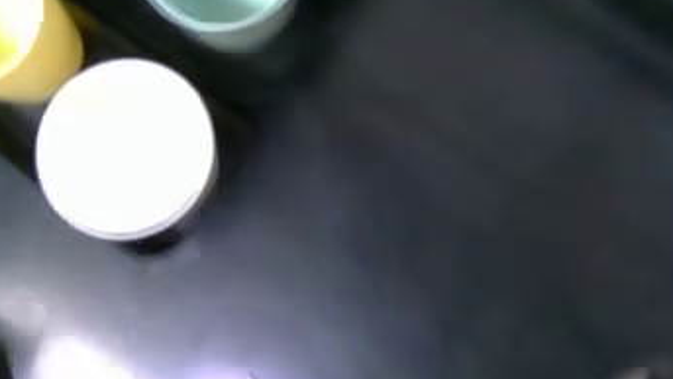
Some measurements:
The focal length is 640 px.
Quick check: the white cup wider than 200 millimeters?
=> no
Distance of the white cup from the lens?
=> 297 millimeters
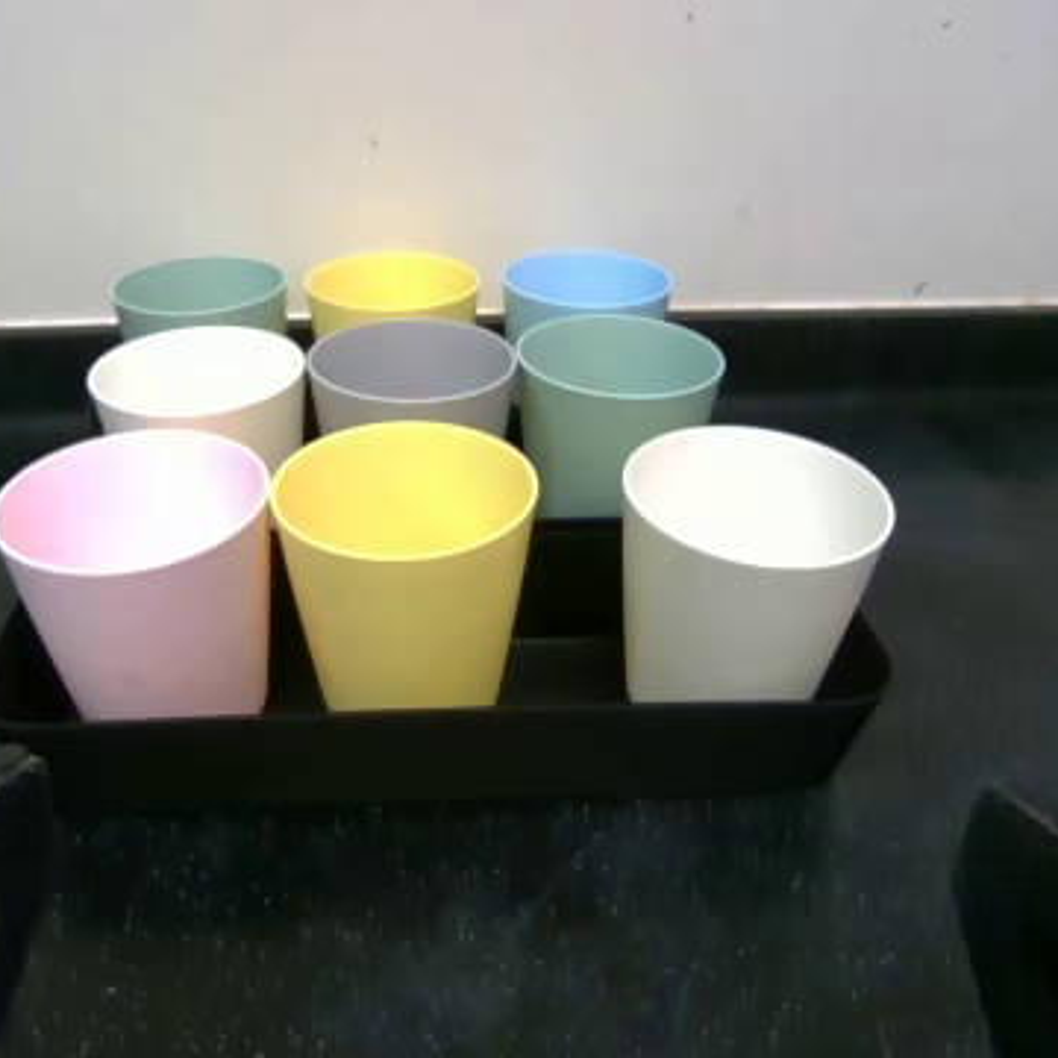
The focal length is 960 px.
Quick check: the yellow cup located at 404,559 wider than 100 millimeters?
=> no
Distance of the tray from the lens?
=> 273 millimeters
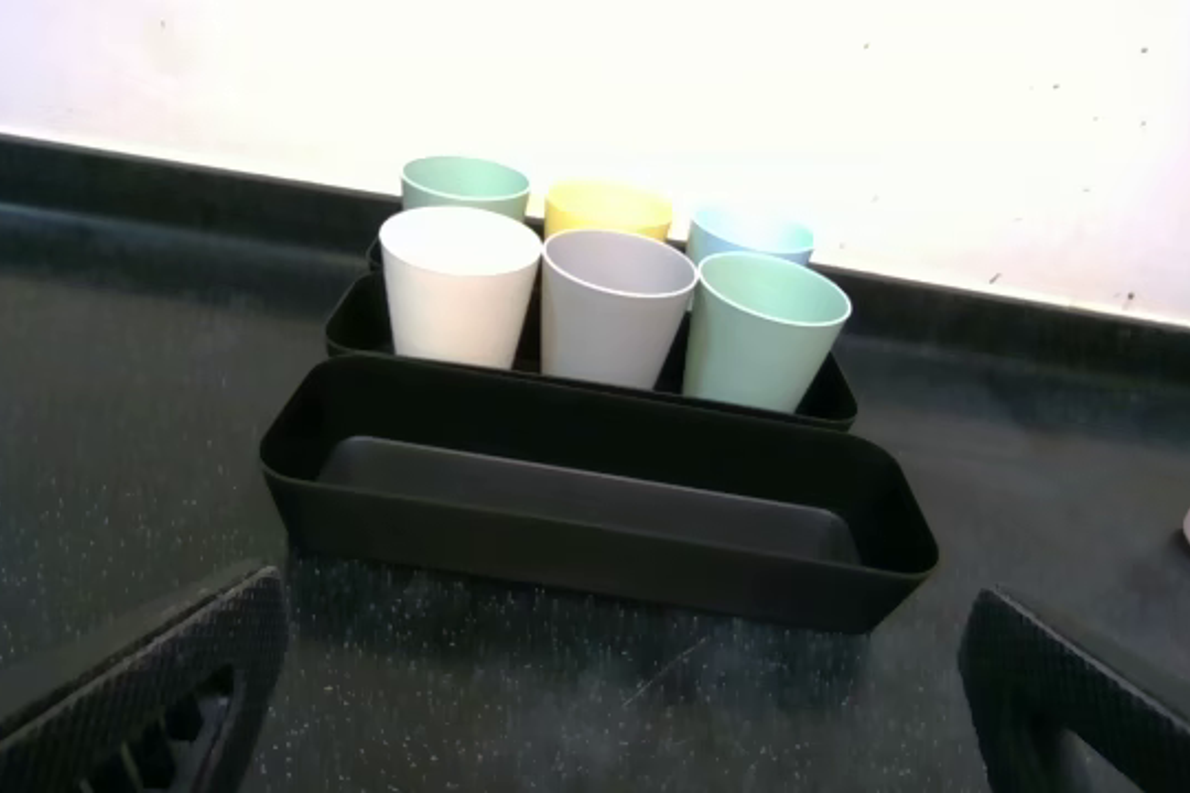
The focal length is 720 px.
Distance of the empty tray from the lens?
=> 271 millimeters
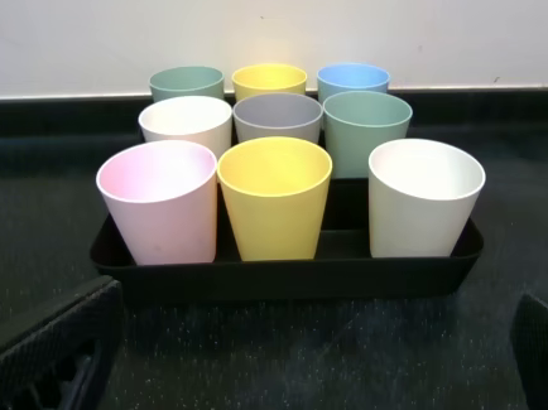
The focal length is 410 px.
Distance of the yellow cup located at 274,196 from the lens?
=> 243 millimeters
